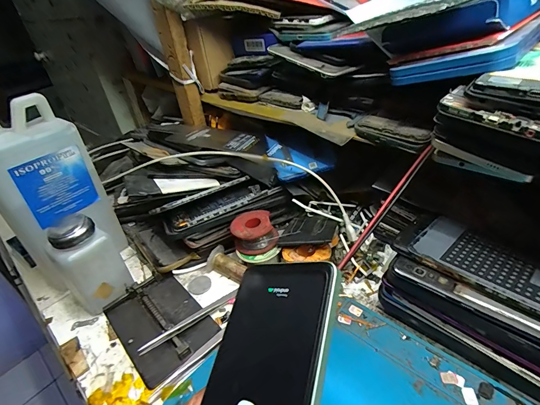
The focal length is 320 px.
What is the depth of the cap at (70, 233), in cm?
32.3
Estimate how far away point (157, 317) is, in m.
0.320
